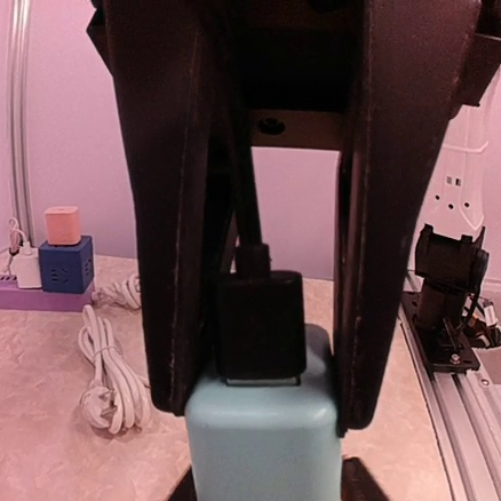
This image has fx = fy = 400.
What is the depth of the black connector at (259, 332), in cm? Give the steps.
True size ≈ 1.8 cm
Opposite edges: (257, 276), (261, 380)
Apparent size = √((261 − 257)² + (380 − 276)²) = 104 px
Depth = focal length × true size / apparent size = 400 × 1.8 / 104 = 6.9 cm
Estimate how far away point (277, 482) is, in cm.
6.3
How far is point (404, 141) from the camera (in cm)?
5.4
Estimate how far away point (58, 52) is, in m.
0.621
